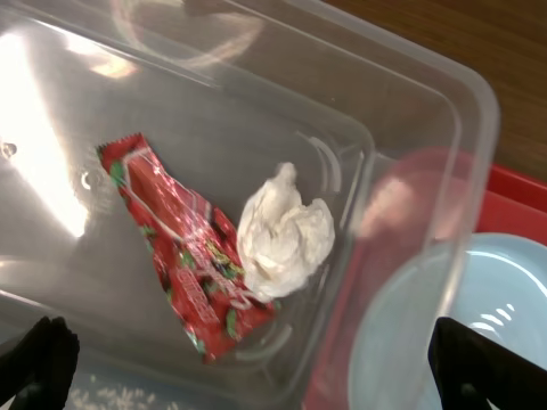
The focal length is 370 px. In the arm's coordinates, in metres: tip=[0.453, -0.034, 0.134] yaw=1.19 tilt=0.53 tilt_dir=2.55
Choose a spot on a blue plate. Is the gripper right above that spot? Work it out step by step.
Blue plate: pixel (528, 302)
Going straight down, the gripper lands at: (226, 275)
Error right in the image ~ 0.201 m
Error up in the image ~ -0.020 m
Image right, in the arm's axes = (cos(yaw), sin(yaw)) = (cos(1.19), sin(1.19)) = (0.372, 0.928)
Image up, in the arm's axes = (-sin(yaw), cos(yaw)) = (-0.928, 0.372)
Move = error right * image right + error up * image up = 0.201 * (0.372, 0.928) + (-0.020) * (-0.928, 0.372) = (0.093, 0.179) m
Goal = tip + move = (0.453, -0.034) + (0.093, 0.179) = (0.546, 0.145) m
Length of the move = sqrt(0.093**2 + 0.179**2) = 0.202 m
Lined up (within 0.02 m)? 0.202 >= 0.02, so no
